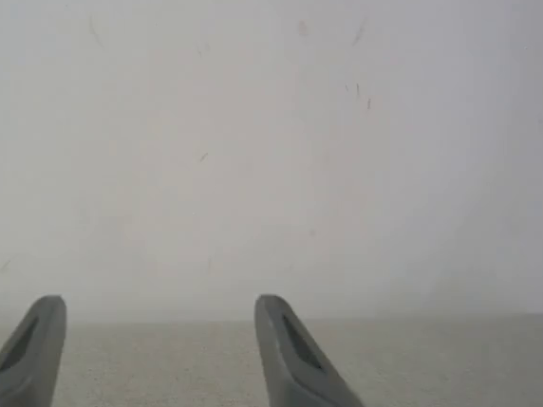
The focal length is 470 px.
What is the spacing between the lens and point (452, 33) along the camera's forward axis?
1.862ft

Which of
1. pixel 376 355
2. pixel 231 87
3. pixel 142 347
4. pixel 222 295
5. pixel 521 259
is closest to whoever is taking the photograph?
pixel 142 347

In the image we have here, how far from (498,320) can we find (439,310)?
0.20 metres

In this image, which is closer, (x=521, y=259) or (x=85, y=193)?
(x=85, y=193)

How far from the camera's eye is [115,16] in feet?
1.38

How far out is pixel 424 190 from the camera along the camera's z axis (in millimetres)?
638

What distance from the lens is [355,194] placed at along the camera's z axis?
1.961ft

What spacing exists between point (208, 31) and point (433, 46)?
25.5 centimetres

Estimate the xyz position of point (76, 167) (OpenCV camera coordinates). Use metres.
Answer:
(-0.195, -0.037, 0.451)

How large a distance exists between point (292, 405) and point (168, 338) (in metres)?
0.32

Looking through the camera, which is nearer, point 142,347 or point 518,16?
point 142,347

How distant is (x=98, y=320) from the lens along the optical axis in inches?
20.40

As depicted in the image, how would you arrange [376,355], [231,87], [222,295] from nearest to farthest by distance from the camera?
1. [376,355]
2. [231,87]
3. [222,295]

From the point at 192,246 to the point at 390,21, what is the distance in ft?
1.04

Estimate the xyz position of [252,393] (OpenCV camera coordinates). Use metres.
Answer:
(-0.013, 0.130, 0.316)

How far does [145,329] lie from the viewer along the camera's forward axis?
14.93 inches

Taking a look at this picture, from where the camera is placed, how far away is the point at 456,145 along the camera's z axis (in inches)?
24.79

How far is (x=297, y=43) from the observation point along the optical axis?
50.0 centimetres

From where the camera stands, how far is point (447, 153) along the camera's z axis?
629 millimetres

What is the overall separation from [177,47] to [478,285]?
559mm

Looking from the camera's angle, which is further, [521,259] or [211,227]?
[521,259]

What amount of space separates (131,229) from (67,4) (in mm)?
229

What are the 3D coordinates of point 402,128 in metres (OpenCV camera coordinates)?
(0.148, -0.085, 0.590)
